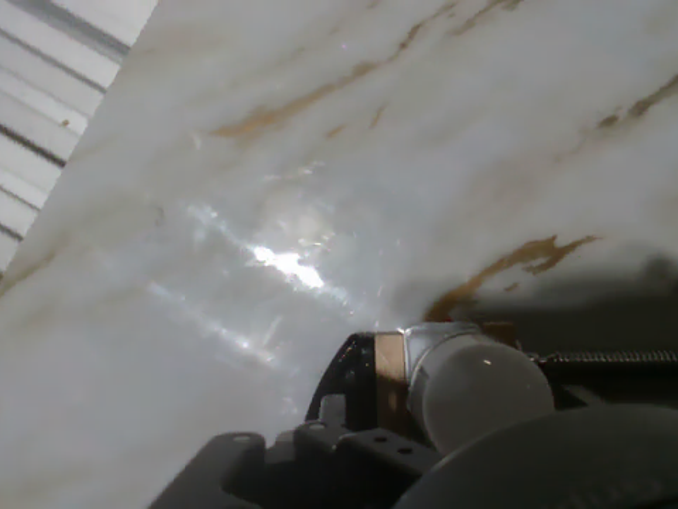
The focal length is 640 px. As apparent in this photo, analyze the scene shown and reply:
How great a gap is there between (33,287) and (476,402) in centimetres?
24.9

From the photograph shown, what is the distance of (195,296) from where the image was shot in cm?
34.7

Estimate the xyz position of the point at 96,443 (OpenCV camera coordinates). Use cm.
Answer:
(-13.0, 10.1, 34.4)

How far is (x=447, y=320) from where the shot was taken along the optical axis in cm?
34.4

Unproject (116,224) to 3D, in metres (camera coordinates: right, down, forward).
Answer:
(-0.122, -0.017, 0.351)

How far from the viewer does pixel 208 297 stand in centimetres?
34.7

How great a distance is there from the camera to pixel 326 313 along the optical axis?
34.5cm

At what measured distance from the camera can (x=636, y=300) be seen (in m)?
0.342

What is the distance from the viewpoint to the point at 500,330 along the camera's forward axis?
31.8cm

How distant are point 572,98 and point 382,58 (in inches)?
4.17

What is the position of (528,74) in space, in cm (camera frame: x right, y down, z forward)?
(10.4, -9.8, 34.9)

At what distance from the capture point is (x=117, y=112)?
354mm

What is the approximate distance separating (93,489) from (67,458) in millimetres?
22

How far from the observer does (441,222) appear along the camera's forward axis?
347 mm

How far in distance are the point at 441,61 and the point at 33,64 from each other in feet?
0.741

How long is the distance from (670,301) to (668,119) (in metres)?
0.098

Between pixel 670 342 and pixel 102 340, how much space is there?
0.304 meters

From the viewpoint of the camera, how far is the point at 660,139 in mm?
346
